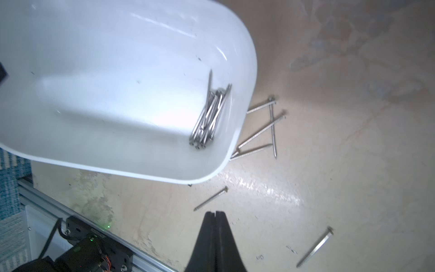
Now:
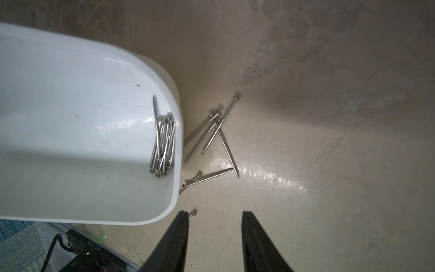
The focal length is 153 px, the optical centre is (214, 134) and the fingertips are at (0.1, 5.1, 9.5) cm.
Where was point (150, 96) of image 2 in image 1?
[207, 70]
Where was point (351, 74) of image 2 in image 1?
[381, 68]
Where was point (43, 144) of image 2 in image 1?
[95, 107]
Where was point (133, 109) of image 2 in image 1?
[189, 82]
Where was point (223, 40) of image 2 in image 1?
[279, 35]
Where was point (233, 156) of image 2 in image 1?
[275, 134]
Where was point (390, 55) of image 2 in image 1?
[411, 55]
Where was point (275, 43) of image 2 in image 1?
[323, 40]
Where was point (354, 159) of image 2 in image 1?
[380, 137]
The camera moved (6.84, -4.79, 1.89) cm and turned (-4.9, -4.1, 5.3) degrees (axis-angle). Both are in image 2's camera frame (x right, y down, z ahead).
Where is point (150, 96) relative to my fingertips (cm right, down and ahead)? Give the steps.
Match in image 1: (207, 70)
Lens distortion: small
With the camera's turn undone = (207, 70) rotated by (4.9, 4.1, -5.3) degrees = (211, 55)
Parallax in x = 211 − 150 = 61 px
Pixels from centre = 211 − 214 = -3 px
Depth = (focal length × move right − pixels from centre × move ahead) / parallax = (153 × 6.84 − (-3) × 1.89) / 61 = (1046.52 − (-5.67)) / 61 = 1052.19 / 61 = 17.2 cm
Right of the camera ≈ -7.2 cm
Down from the camera ≈ -4.1 cm
From the fingertips = (right, down, depth) − fingertips = (-7.2, -4.1, 17.2) − (0.1, 5.1, 9.5) = (-7.3, -9.2, 7.7) cm
Between the fingers? no
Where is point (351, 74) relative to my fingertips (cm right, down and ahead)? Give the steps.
Match in image 1: (381, 68)
Lens distortion: small
With the camera's turn undone = (381, 68) rotated by (4.9, 4.1, -5.3) degrees = (408, 27)
Parallax in x = 408 − 351 = 57 px
Pixels from centre = 408 − 214 = 194 px
Depth = (focal length × move right − pixels from centre × move ahead) / parallax = (153 × 6.84 − 194 × 1.89) / 57 = (1046.52 − 366.66) / 57 = 679.86 / 57 = 11.9 cm
Right of the camera ≈ 10.7 cm
Down from the camera ≈ -4.5 cm
From the fingertips = (right, down, depth) − fingertips = (10.7, -4.5, 11.9) − (0.1, 5.1, 9.5) = (10.6, -9.6, 2.4) cm
Between the fingers? no
